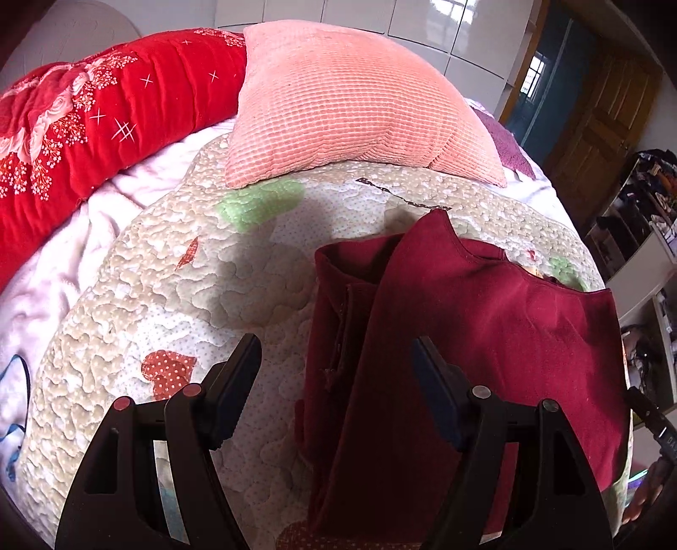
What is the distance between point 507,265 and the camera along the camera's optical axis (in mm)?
206

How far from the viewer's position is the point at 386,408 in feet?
0.414

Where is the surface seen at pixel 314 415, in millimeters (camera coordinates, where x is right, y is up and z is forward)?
(-12, -79, 135)

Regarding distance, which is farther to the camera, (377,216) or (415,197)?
(415,197)

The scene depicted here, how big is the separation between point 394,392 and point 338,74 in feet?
0.980

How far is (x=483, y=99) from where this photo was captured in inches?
51.34

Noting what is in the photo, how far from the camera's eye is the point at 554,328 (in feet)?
0.649

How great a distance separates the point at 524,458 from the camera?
54mm

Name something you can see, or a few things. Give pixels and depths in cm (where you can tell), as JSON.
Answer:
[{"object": "dark red garment", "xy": [487, 339], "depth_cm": 17.4}, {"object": "red floral quilt roll", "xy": [85, 127]}, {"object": "pink ribbed pillow", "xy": [351, 110], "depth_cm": 23.3}, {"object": "quilted bedspread", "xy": [161, 296], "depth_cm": 18.2}]

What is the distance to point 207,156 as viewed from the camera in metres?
0.288

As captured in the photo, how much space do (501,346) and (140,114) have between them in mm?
479

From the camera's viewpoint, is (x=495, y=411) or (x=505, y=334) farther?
(x=505, y=334)

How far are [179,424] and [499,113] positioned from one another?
277.3 cm

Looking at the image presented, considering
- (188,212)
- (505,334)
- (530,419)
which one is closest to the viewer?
(530,419)

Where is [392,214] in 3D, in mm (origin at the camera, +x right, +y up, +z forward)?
(61, 66, 267)

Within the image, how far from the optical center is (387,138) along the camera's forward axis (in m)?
0.275

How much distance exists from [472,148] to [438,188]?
8.3 cm

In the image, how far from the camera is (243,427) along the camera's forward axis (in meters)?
0.139
